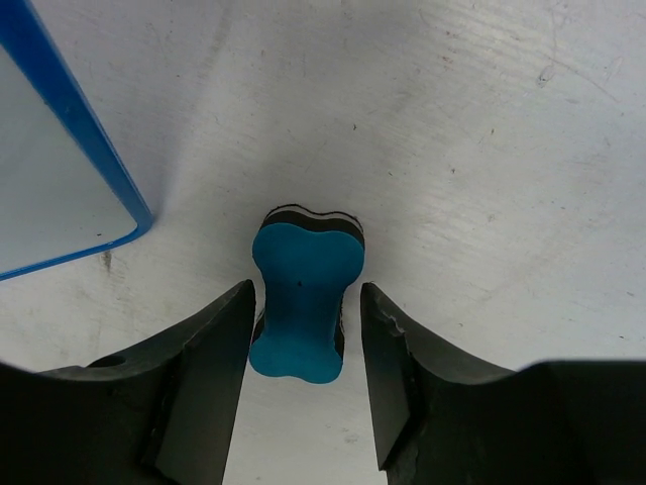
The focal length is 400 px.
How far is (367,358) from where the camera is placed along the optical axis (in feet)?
0.42

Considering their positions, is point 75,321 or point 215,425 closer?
point 215,425

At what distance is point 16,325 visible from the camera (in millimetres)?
191

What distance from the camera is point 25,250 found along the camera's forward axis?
17.0cm

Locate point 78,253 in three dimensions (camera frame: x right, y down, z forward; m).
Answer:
(-0.106, 0.002, 0.169)

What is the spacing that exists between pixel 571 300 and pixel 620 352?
3.7 cm

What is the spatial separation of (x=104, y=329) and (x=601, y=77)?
22.3 centimetres

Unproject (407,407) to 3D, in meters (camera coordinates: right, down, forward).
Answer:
(0.015, 0.029, 0.072)

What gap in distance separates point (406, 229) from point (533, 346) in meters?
0.08

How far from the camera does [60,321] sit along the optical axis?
18.8 centimetres

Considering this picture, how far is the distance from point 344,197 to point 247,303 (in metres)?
0.05

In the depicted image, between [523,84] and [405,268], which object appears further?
[405,268]

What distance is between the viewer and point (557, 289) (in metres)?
0.16

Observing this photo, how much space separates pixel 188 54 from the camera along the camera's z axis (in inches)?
5.07

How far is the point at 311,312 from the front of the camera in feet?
0.48

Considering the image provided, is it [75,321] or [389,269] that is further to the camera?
[75,321]

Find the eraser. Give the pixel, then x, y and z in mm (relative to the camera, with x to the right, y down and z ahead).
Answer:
(302, 293), at (-8, 16, 144)

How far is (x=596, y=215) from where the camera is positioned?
0.14 meters
